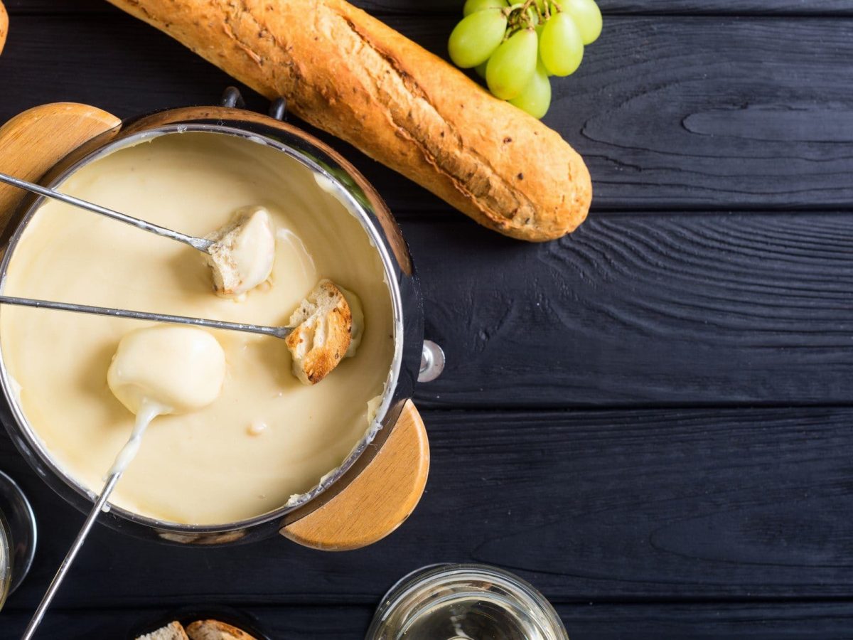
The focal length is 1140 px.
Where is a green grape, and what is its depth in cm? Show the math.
Pixel: (512, 65)
Edges: (496, 95), (530, 29)
Span in the image = √((530 − 496)² + (95 − 29)²) = 74 px
Real span ≈ 3.0 cm
Distance = focal length × real span ÷ span in the image = 1140 × 3.0 ÷ 74 = 46.2 cm
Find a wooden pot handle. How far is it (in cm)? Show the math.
Pixel: (372, 494)
Edges: (318, 547), (426, 431)
Span in the image = √((426 − 318)² + (547 − 431)²) = 158 px
Real span ≈ 6.3 cm
Distance = focal length × real span ÷ span in the image = 1140 × 6.3 ÷ 158 = 45.5 cm
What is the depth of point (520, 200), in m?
0.470
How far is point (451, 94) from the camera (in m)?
0.463
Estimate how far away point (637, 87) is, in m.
0.499
